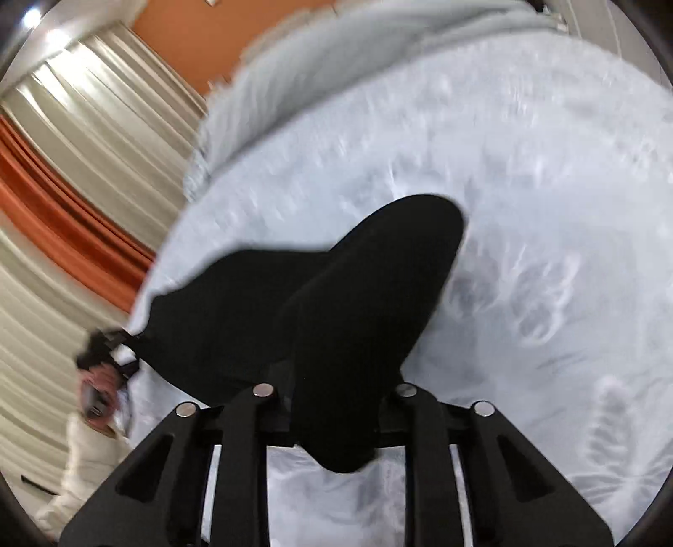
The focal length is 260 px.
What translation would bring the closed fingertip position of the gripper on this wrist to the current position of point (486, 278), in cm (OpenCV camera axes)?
(12.1, -3.1, 5.5)

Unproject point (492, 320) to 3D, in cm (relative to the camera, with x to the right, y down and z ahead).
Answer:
(11.7, 3.6, 16.5)

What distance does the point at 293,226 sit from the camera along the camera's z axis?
395 mm

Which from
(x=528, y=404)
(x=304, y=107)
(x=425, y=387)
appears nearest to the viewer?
(x=528, y=404)

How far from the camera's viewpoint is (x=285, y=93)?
0.709 meters

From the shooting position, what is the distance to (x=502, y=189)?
216 mm

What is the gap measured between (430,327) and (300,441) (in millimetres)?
149

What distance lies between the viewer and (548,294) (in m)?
0.145

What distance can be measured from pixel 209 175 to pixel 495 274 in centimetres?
108.7

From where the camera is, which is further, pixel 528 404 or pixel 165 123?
pixel 165 123

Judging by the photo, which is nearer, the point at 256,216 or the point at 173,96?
the point at 256,216

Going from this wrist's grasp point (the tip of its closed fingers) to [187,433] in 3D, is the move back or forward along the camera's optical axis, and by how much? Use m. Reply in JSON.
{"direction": "back", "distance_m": 0.073}

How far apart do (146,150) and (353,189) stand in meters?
1.692

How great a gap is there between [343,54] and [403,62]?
19.0 centimetres

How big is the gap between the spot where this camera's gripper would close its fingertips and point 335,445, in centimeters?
6.2

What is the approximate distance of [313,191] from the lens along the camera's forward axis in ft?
1.392

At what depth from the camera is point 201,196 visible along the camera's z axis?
3.137 feet

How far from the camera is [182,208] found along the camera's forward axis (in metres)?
1.486

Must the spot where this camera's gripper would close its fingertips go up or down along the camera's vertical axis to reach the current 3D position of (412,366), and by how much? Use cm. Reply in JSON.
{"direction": "down", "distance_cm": 3.5}

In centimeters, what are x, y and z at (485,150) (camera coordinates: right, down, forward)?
(18.6, -15.1, 25.6)

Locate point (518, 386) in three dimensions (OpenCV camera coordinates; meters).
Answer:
(0.123, 0.076, 0.129)

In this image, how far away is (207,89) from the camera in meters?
1.627

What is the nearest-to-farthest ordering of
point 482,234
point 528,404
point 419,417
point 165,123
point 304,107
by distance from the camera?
point 419,417 → point 528,404 → point 482,234 → point 304,107 → point 165,123

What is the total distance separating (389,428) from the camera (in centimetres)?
6.9

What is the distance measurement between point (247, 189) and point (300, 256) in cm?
41.3

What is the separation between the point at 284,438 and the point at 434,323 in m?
0.155

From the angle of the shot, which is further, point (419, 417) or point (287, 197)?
point (287, 197)
